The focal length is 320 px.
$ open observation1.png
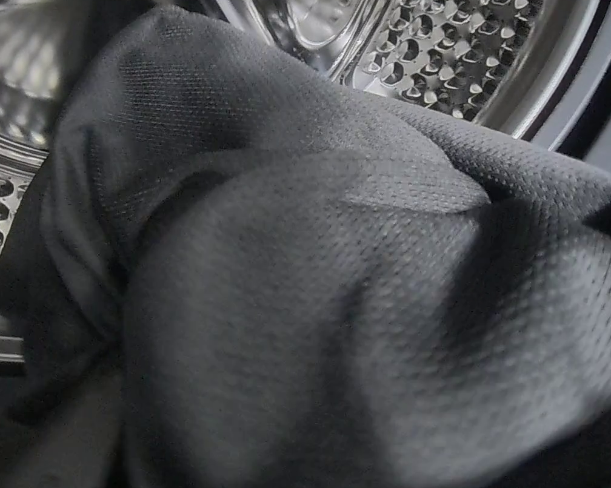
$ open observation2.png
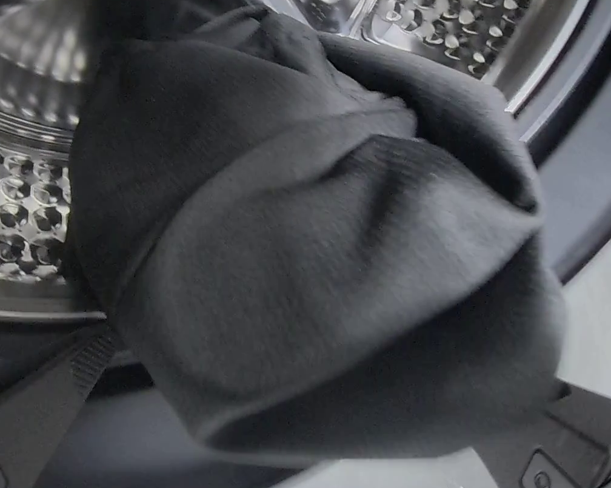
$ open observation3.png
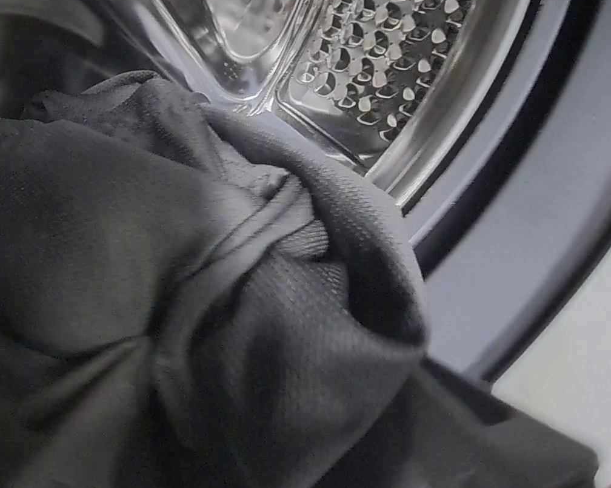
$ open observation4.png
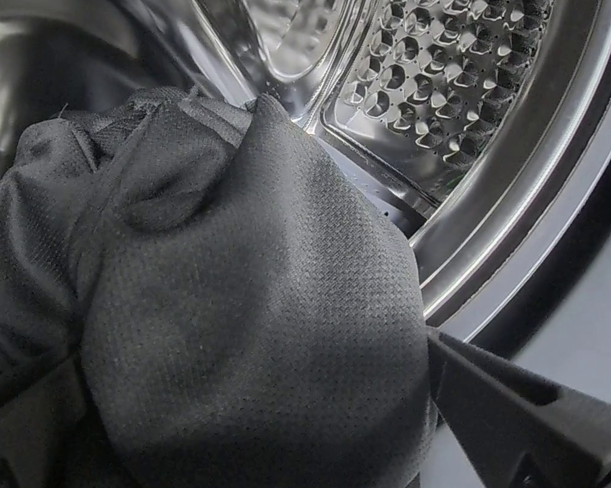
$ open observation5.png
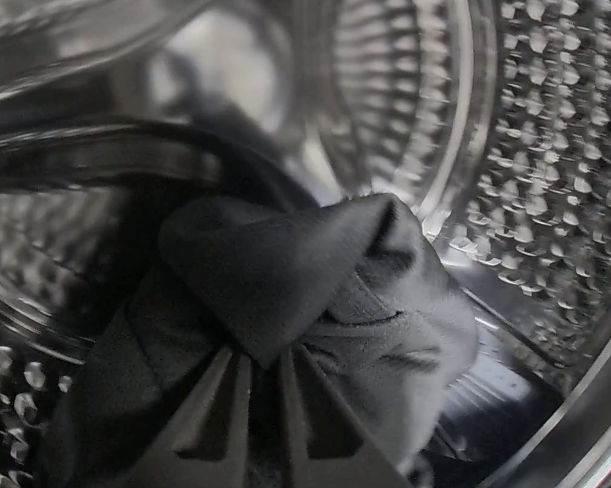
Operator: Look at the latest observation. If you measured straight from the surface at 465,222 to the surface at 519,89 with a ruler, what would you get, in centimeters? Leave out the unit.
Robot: 13.2
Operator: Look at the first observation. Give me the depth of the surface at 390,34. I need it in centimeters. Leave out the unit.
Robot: 27.5
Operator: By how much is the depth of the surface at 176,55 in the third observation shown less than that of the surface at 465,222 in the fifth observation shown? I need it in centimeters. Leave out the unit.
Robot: 8.1
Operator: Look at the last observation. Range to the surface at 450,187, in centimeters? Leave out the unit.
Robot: 30.9
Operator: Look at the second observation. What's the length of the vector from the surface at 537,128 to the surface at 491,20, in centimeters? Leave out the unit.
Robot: 15.6
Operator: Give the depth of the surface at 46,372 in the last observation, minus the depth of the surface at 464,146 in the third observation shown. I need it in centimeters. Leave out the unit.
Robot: 6.1
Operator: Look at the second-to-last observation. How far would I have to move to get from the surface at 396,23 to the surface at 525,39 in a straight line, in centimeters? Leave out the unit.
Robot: 11.7
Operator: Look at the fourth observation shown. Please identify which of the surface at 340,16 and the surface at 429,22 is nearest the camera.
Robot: surface at 429,22
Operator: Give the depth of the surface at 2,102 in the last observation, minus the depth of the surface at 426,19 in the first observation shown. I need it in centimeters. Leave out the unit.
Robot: -13.1
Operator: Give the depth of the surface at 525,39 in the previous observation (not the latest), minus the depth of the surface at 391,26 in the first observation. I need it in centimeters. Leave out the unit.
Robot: -10.6
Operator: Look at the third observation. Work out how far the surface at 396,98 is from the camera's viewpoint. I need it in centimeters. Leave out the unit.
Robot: 24.8
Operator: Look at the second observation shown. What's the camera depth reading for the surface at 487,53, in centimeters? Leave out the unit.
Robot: 22.2
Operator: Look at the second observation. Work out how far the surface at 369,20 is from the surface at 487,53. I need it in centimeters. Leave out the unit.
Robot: 14.2
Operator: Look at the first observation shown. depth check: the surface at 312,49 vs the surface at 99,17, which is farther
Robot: surface at 312,49
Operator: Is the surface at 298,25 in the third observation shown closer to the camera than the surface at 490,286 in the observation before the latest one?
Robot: nope
